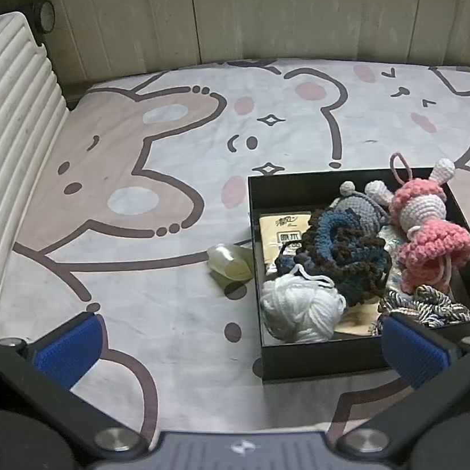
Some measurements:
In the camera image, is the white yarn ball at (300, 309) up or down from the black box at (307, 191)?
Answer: down
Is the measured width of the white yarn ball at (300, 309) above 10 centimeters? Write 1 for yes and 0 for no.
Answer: 0
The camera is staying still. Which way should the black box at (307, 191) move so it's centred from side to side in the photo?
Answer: left
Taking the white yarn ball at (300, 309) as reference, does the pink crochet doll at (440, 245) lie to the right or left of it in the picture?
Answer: right
